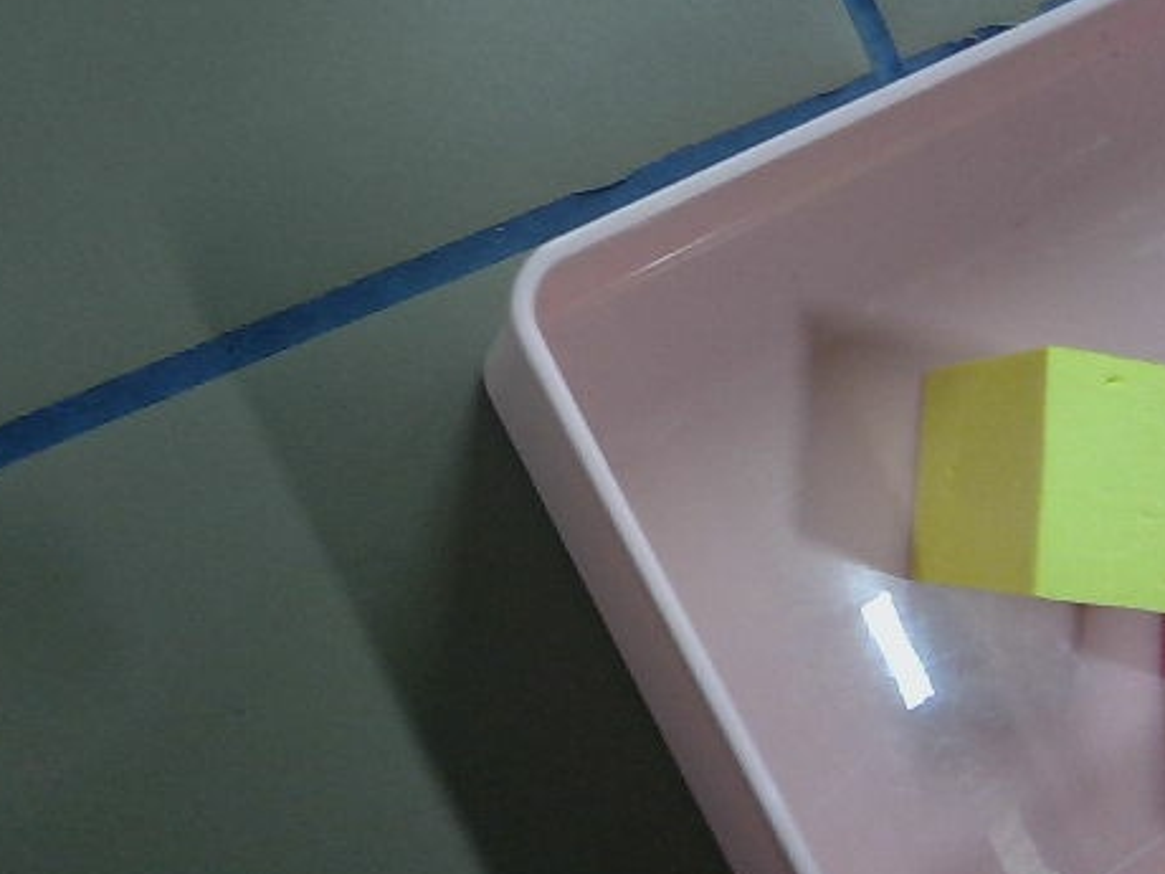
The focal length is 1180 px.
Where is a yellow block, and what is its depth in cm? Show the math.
Pixel: (1082, 475)
Endpoints: (1073, 599), (1101, 352)
Apparent span = √((1101 − 1073)² + (599 − 352)²) = 249 px
Physical span ≈ 6.2 cm
Distance = focal length × physical span / apparent span = 1180 × 6.2 / 249 = 29.4 cm
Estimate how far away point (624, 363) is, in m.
0.33
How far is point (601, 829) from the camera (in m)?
0.32
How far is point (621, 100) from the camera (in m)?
0.34
